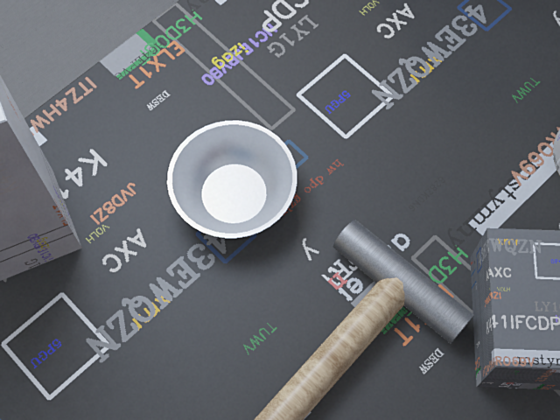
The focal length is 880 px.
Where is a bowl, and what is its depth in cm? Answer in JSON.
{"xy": [232, 179], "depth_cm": 68.6}
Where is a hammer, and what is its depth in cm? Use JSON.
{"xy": [367, 320], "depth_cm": 61.9}
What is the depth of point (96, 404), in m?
0.622
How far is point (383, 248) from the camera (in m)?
0.641
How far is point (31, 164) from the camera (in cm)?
53.5
